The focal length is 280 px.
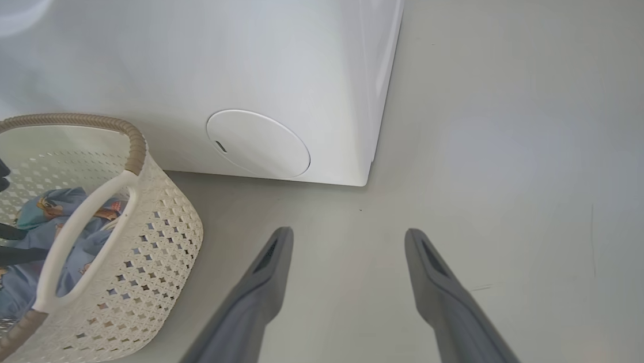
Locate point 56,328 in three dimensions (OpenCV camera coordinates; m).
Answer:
(-0.175, 0.097, 0.184)

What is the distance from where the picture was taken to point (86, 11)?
19.5 centimetres

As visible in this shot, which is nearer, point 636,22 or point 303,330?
point 303,330

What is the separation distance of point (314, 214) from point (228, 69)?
17.4 cm

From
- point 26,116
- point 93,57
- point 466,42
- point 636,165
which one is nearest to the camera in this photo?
point 93,57

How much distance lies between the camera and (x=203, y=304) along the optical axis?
0.293 m

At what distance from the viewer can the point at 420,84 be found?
1.332 ft

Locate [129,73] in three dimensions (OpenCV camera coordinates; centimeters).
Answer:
(-15.7, -8.8, 23.8)

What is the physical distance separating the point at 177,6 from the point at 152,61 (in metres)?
0.061

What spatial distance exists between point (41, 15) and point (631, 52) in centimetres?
67.1

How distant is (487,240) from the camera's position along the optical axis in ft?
0.860

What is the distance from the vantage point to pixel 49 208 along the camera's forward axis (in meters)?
0.310

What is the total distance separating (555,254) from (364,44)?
251 millimetres

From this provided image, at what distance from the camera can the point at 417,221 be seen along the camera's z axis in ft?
0.949

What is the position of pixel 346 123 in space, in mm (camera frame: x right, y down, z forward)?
(20, -46, 228)

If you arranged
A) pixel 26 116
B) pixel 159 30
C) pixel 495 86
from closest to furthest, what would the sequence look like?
pixel 159 30
pixel 26 116
pixel 495 86

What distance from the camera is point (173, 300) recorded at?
0.293 m

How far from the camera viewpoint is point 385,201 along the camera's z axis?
31.2 cm

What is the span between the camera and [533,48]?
0.404 m

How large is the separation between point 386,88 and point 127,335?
39.5 cm

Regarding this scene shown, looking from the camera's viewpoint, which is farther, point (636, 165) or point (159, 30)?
point (636, 165)

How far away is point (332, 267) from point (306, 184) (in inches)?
4.29
